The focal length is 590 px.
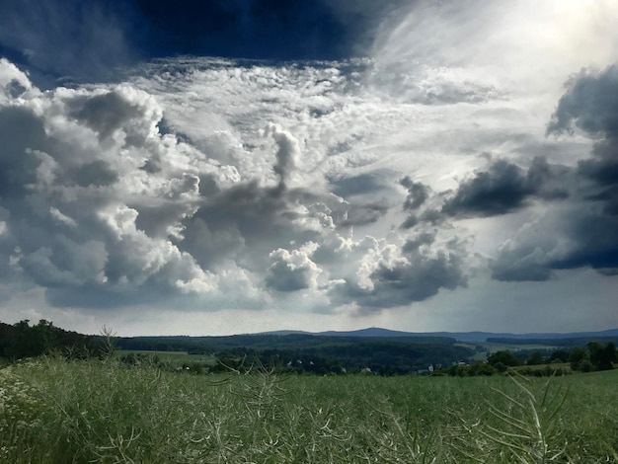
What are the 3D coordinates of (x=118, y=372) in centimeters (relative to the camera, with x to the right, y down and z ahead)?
(-326, 241, 1009)

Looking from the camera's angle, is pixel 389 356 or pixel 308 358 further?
pixel 389 356

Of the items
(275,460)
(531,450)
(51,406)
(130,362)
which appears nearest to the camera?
(531,450)

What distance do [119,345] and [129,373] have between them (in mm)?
1790

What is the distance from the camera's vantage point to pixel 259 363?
369 cm

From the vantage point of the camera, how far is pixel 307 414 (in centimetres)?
359

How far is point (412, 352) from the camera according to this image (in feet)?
249

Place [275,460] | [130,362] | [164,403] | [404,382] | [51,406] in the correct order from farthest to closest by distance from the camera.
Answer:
[404,382], [130,362], [51,406], [164,403], [275,460]

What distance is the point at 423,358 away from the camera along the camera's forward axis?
233ft

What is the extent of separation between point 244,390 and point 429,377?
595 inches

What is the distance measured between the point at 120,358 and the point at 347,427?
9005mm

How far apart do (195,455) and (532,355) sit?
130 feet

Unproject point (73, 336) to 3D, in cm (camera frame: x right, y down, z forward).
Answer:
(-1210, 535, 3028)

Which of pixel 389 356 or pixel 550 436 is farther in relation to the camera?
pixel 389 356

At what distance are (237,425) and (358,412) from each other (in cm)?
729

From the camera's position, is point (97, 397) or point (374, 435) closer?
point (374, 435)

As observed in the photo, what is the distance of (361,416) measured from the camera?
9.55 m

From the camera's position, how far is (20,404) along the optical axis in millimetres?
10625

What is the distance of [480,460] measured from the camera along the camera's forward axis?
183 cm

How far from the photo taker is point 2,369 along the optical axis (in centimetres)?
1433

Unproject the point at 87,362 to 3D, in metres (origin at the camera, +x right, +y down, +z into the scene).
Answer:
(-5.18, 3.06, 13.77)

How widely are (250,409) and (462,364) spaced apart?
30.0 metres

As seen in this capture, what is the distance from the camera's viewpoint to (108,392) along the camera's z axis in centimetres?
859
